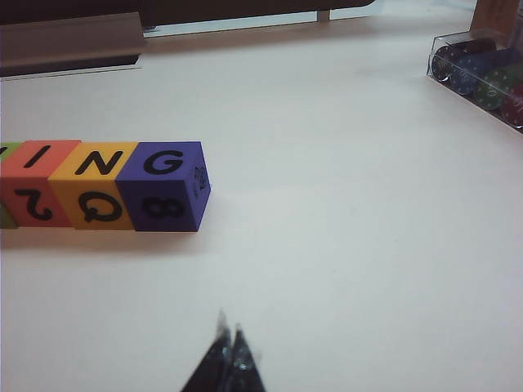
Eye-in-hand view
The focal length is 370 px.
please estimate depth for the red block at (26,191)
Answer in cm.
29.9 centimeters
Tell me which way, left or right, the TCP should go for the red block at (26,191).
left
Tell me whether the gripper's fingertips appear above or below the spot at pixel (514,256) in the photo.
below
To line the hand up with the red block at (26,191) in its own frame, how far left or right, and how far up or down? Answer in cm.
left 18.7 centimeters / down 7.2 centimeters
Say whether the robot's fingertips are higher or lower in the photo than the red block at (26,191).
lower
